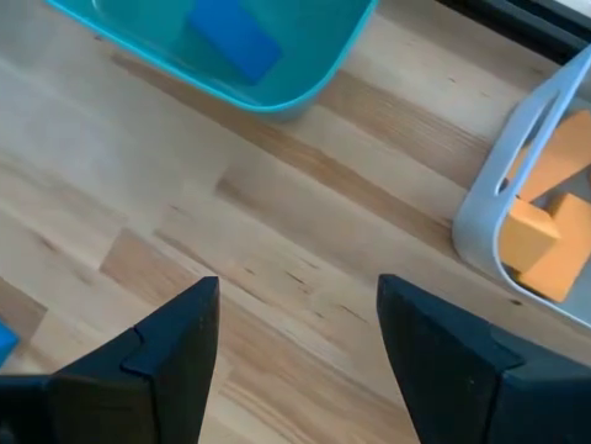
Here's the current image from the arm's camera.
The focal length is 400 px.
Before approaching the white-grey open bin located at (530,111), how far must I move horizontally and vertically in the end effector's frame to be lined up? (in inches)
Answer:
5.5 inches right, then 1.4 inches up.
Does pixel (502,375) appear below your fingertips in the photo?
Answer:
Yes.
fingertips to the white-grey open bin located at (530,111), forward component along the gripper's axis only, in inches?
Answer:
Approx. 5.4 inches.
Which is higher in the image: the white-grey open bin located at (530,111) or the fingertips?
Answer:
The white-grey open bin located at (530,111).
